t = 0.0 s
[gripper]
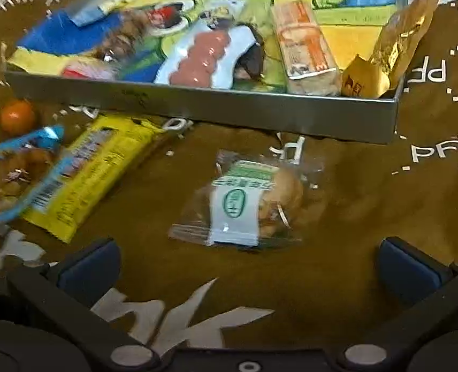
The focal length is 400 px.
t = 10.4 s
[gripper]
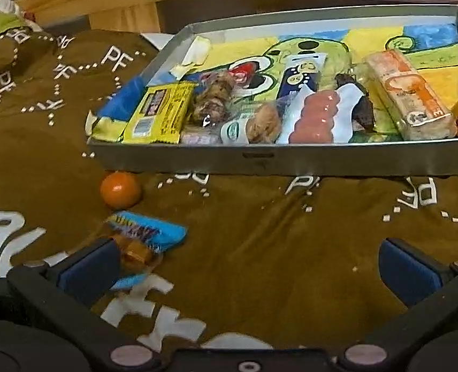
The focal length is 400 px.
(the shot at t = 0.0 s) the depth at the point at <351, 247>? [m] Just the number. 0.166
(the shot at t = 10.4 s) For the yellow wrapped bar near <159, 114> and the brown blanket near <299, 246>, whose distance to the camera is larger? yellow wrapped bar
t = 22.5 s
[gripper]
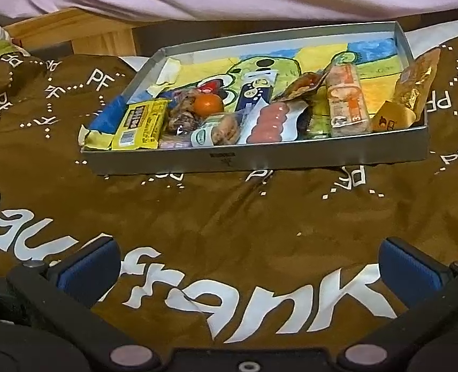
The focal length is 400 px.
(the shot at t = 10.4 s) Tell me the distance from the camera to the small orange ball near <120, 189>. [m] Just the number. 0.307
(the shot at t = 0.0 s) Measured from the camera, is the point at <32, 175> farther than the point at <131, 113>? nope
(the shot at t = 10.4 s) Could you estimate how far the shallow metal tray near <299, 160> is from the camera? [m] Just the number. 0.280
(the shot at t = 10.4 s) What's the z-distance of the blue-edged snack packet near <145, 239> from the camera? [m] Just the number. 0.255
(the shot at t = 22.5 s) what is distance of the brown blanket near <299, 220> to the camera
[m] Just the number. 0.307
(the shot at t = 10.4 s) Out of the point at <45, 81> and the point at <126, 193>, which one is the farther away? point at <45, 81>
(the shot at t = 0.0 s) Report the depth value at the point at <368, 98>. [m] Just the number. 0.215
